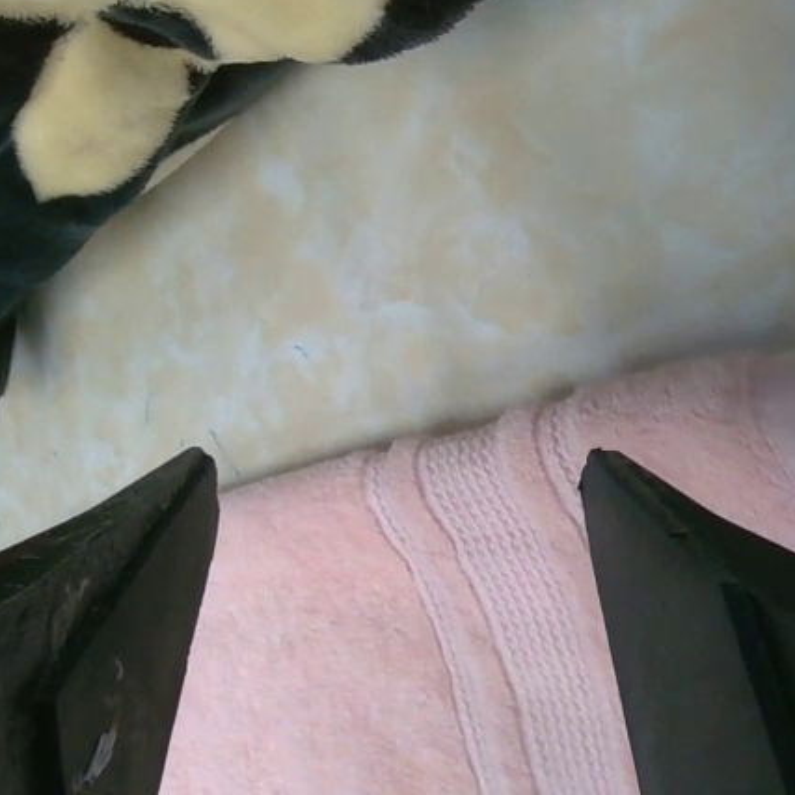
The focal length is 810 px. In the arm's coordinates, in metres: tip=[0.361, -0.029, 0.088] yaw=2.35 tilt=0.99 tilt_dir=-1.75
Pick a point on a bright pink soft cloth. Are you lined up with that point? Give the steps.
Bright pink soft cloth: at (401, 665)
Where the gripper would land if it went straight down: (600, 411)
Error right in the image ≈ -0.072 m
Error up in the image ≈ -0.094 m
Image right, in the arm's axes = (cos(yaw), sin(yaw)) = (cos(2.35), sin(2.35)) = (-0.703, 0.711)
Image up, in the arm's axes = (-sin(yaw), cos(yaw)) = (-0.711, -0.703)
Move = error right × image right + error up × image up = -0.072 × (-0.703, 0.711) + (-0.094) × (-0.711, -0.703) = (0.117, 0.015) m
Target = tip + move = (0.361, -0.029) + (0.117, 0.015) = (0.478, -0.014) m
Distance to move = √(0.117² + 0.015²) = 0.118 m
Lined up (within 0.02 m)? 0.118 ≥ 0.02, so no
